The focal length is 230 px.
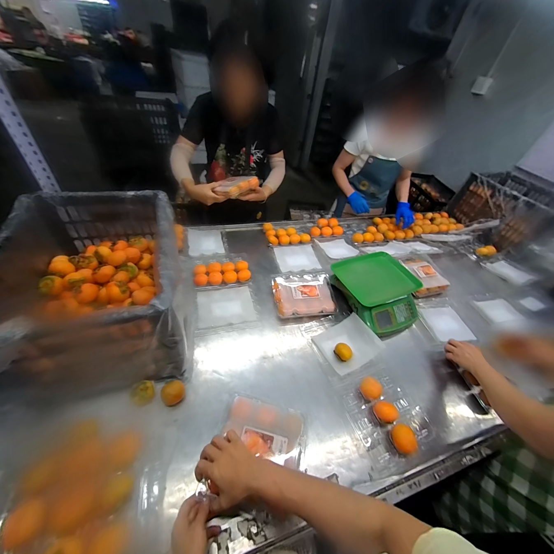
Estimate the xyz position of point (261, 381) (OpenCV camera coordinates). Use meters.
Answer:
(-0.043, 0.291, 0.651)

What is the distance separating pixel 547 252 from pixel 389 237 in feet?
2.29

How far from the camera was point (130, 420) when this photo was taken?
512 millimetres

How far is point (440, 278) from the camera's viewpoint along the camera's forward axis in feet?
3.30

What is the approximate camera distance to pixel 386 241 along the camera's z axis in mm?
1237

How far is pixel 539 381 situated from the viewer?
730 millimetres

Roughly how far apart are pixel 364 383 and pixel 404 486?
0.22 meters

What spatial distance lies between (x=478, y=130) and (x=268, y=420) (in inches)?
87.28

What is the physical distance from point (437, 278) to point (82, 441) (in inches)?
49.42

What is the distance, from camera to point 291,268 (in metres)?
1.02

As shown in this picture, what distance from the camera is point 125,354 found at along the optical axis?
1.567 ft

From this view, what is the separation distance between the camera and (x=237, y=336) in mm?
751

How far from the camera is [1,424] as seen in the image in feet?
1.53

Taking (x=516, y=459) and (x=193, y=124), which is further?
(x=193, y=124)

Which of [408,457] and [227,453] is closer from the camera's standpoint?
[227,453]

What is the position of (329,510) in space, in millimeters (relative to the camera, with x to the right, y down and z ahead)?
(77, 346, 346)

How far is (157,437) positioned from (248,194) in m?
0.90

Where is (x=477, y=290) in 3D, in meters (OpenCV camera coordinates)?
(0.894, 0.062, 1.040)

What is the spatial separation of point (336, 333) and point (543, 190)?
152.2 centimetres

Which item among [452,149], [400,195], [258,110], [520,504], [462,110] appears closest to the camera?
[520,504]

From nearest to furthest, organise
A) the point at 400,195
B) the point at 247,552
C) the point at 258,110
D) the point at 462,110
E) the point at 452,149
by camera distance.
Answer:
the point at 247,552 < the point at 258,110 < the point at 400,195 < the point at 462,110 < the point at 452,149

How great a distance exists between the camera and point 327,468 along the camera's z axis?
21.04 inches

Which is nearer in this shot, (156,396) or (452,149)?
(156,396)
